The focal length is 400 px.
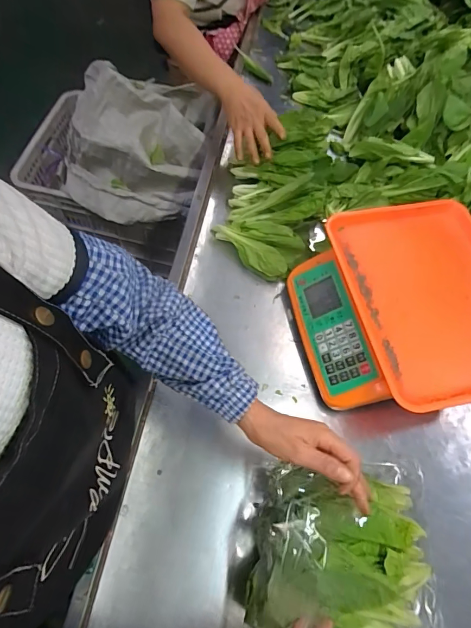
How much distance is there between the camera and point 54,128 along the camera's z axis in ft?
3.723

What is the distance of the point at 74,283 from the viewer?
1.146ft

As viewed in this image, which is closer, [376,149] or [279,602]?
[279,602]

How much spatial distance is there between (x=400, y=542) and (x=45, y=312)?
0.453 m

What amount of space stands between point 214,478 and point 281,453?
0.157m

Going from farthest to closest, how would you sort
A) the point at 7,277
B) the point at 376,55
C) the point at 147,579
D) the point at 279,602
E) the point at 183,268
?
1. the point at 376,55
2. the point at 183,268
3. the point at 147,579
4. the point at 279,602
5. the point at 7,277

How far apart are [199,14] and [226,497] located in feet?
3.467

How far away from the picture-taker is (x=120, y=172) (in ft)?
2.965

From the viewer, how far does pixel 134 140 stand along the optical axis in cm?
83.2

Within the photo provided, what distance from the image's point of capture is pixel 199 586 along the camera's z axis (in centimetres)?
48.9

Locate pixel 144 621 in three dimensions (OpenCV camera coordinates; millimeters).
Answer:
(-106, 352, 474)

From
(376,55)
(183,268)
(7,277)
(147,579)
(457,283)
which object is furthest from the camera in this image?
(376,55)

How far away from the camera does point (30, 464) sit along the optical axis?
270 millimetres

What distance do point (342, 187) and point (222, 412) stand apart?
18.87 inches

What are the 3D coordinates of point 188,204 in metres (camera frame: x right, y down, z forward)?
(-0.114, -0.262, 0.940)

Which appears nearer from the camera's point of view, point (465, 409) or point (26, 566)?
point (26, 566)

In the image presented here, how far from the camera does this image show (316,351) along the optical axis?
60.2cm

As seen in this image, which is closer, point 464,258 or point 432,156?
point 464,258

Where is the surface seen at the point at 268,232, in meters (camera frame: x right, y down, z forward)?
(0.054, -0.137, 0.666)

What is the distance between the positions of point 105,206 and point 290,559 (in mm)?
816

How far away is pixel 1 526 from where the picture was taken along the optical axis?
0.811ft

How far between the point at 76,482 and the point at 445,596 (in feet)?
1.548

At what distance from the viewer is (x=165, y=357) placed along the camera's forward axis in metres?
0.456
